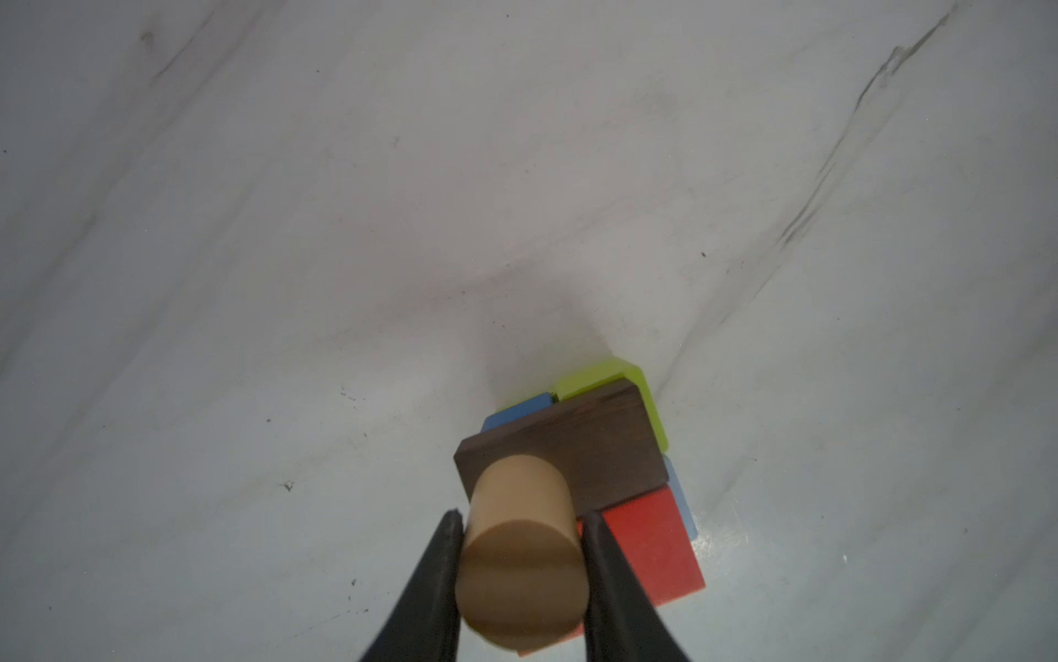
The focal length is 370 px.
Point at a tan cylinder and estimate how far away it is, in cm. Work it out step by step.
Location: (523, 575)
Edge pixels: (459, 565), (579, 541)
Apparent size = √((579 - 459)² + (565 - 541)²) = 122 px
Physical size ≈ 2.6 cm
Depth = focal length · physical size / apparent size = 370 · 2.6 / 122 = 7.9 cm
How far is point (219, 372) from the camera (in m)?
0.173
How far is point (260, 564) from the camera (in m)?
0.176
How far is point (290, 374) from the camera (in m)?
0.173
